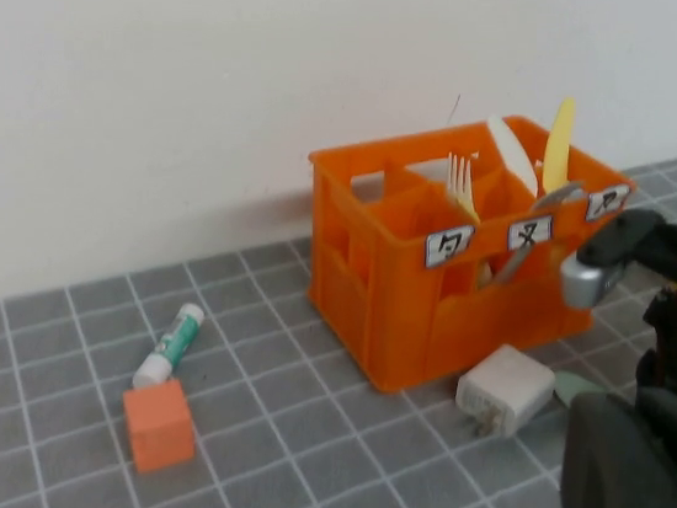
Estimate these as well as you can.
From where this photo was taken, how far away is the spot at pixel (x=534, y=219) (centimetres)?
About 50.1 centimetres

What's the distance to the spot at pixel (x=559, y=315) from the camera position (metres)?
About 0.580 metres

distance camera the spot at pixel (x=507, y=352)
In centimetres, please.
About 53.1 centimetres

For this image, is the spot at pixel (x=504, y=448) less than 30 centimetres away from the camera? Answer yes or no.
No

